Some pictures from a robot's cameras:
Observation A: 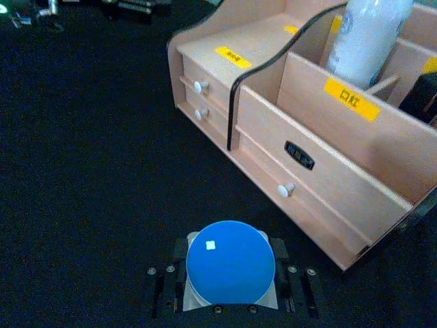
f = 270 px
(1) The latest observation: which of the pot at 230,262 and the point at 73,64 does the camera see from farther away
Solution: The point at 73,64 is further away.
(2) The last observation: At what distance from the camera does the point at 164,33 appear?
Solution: The camera is 505 mm from the point at 164,33.
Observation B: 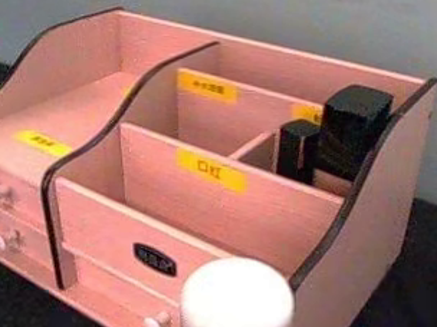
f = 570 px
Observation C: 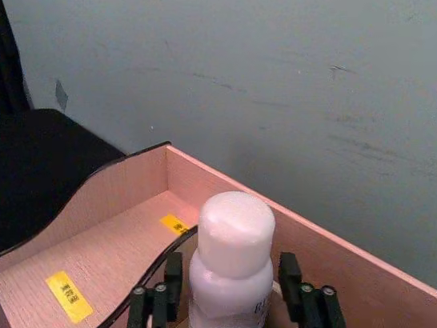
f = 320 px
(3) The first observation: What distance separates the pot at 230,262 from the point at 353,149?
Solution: 165 mm or so.
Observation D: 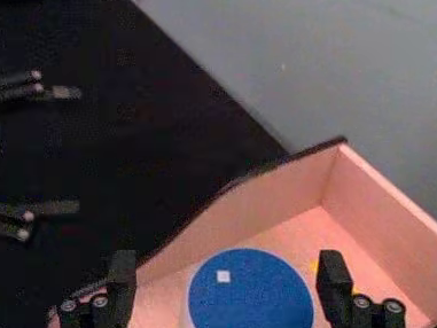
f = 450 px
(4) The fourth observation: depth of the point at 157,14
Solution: Roughly 653 mm.
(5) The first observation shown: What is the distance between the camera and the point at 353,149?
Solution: It's about 240 mm away.
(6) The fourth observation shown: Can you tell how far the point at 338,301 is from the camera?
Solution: That's 148 mm.
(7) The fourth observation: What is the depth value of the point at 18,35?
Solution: Close to 597 mm.
